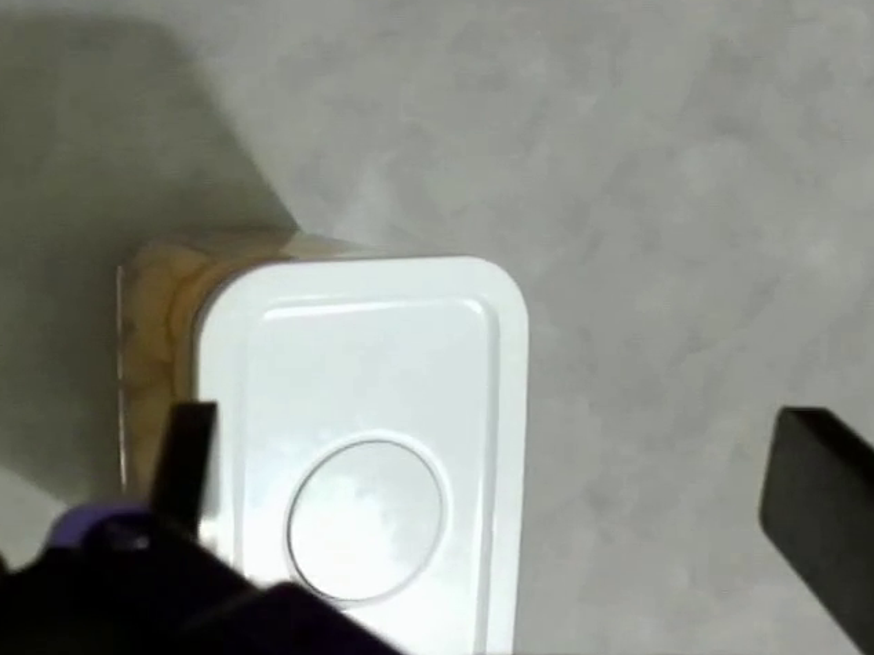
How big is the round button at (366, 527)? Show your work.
True size: about 4.9 cm
Edges: (366, 441), (366, 600)
Size in pixels = 600 - 441 = 159 px
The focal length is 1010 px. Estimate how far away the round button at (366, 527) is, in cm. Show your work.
Depth = focal length * true size / size in pixels = 1010 * 4.9 / 159 = 31.1 cm
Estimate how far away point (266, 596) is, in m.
0.096
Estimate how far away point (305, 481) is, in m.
0.292
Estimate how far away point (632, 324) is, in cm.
52.7
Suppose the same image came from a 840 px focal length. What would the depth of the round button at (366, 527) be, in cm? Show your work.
Depth = focal length * true size / size in pixels = 840 * 4.9 / 159 = 25.9 cm
